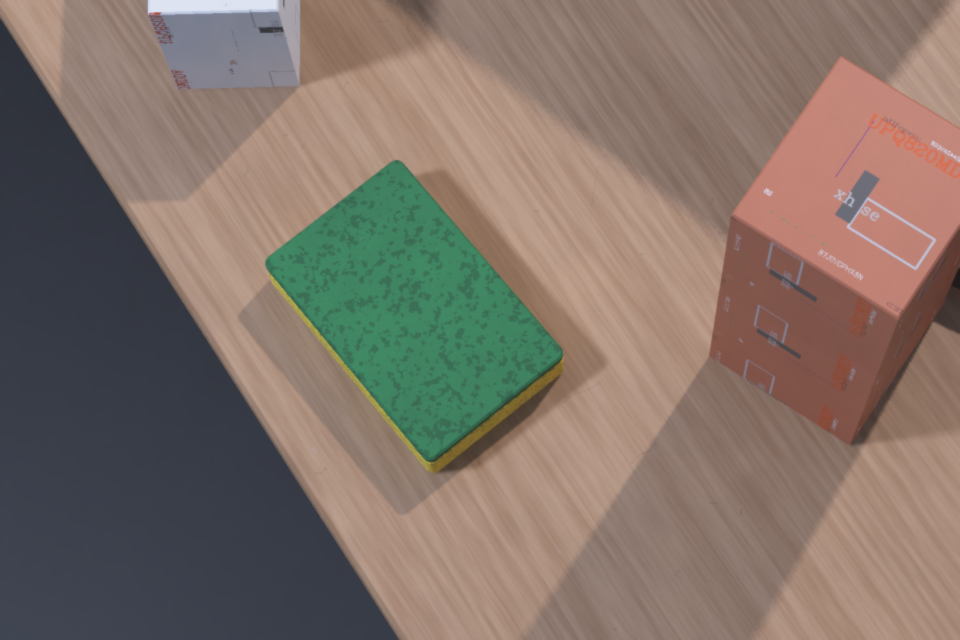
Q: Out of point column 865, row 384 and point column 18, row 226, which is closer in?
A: point column 865, row 384
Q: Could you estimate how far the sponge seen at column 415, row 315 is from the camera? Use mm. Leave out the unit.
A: 1142
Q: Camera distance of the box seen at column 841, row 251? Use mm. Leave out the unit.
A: 970
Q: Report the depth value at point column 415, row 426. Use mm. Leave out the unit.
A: 1128
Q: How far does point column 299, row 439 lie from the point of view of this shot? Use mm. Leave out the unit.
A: 1156
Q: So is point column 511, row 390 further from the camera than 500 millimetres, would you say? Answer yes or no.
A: yes
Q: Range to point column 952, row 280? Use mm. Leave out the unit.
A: 1121
